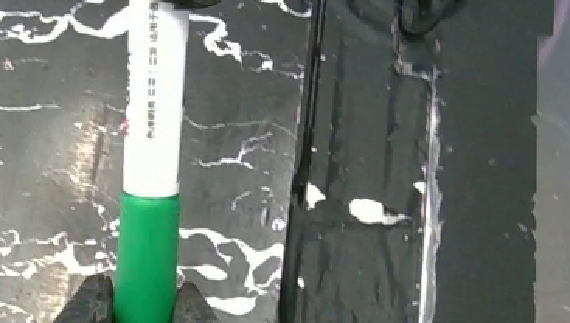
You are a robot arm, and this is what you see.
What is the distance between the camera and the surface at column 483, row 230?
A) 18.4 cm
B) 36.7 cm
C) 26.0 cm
B)

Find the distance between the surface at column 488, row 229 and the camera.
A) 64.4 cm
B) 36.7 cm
B)

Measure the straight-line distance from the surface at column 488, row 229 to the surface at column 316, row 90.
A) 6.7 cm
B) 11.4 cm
B)

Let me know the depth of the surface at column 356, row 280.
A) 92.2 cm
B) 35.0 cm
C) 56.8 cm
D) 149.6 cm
B)

